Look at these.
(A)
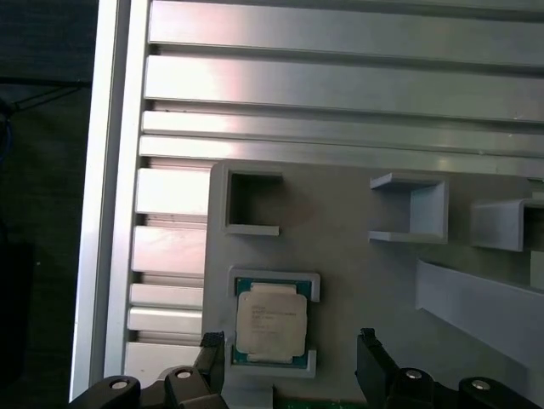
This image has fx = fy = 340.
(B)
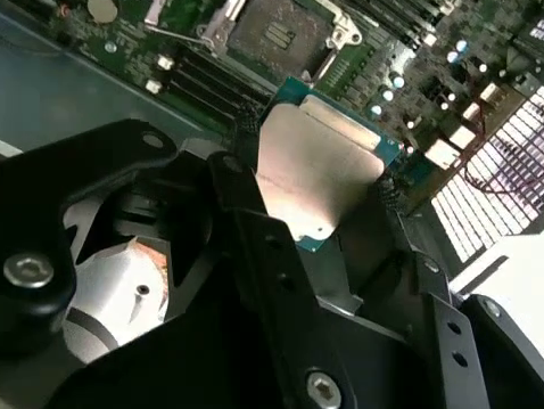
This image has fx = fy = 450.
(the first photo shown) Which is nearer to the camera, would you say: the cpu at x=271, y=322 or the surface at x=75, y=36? the cpu at x=271, y=322
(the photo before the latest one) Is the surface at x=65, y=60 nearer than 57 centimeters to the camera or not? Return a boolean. false
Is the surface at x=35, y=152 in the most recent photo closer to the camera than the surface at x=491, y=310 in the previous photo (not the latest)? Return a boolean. true
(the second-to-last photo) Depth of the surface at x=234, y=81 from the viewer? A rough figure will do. 24 centimeters
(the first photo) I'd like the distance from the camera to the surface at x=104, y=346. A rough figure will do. 23 centimeters
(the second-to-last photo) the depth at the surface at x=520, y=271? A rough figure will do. 22 centimeters
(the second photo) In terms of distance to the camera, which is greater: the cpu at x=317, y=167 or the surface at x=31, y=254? the cpu at x=317, y=167
